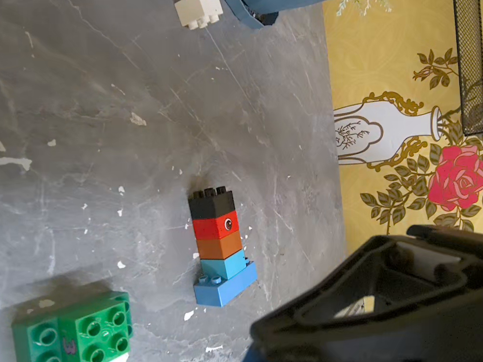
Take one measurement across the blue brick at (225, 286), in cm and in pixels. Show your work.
Real size ≈ 6.9 cm
Edge pixels: (195, 297), (257, 275)
Apparent size = √((257 - 195)² + (297 - 275)²) = 66 px
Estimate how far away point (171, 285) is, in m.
0.294
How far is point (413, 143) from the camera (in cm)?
70.1
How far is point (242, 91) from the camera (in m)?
0.408
